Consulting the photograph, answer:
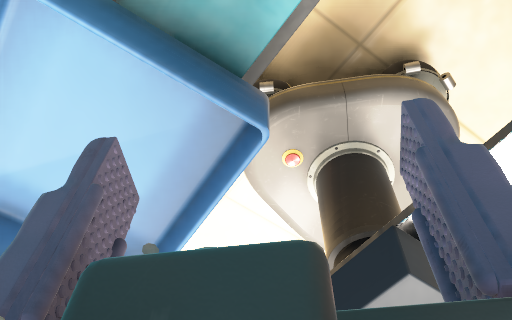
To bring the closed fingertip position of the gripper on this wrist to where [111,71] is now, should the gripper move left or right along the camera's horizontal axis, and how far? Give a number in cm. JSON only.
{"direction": "left", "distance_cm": 11.0}

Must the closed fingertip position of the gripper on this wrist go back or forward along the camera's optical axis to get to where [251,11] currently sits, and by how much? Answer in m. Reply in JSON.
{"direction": "forward", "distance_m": 0.160}

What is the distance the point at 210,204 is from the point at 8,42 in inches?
7.39

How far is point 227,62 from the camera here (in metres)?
0.339

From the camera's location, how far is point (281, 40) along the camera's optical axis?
411mm

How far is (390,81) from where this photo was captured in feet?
3.110

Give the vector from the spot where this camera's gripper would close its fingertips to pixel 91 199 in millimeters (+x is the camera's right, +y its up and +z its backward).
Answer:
(-48, -13, 31)

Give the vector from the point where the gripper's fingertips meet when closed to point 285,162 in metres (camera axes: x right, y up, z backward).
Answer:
(0.064, -0.008, -0.857)

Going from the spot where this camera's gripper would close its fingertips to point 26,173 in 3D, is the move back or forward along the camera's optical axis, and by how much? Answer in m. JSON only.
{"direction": "forward", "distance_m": 0.236}

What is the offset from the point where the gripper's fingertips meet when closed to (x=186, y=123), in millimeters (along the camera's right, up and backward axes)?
(-57, 27, -205)

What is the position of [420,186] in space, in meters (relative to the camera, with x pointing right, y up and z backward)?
(0.047, -0.008, -0.131)

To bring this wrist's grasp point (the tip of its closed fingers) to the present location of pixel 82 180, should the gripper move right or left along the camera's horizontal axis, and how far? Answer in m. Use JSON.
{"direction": "left", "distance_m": 0.053}

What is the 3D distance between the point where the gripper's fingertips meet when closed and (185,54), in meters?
0.179

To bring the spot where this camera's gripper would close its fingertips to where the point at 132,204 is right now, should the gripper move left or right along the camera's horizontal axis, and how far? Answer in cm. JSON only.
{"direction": "left", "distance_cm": 4.6}

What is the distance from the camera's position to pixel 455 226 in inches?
3.88

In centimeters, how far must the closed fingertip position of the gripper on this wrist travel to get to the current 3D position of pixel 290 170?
87.5

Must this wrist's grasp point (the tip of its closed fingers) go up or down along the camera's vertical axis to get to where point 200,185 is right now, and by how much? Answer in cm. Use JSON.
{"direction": "down", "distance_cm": 2.5}

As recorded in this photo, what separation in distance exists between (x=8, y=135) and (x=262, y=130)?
21.8cm

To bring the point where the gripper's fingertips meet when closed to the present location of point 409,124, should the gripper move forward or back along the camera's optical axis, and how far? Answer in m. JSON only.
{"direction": "back", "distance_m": 0.020}

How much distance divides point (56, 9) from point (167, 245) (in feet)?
0.715
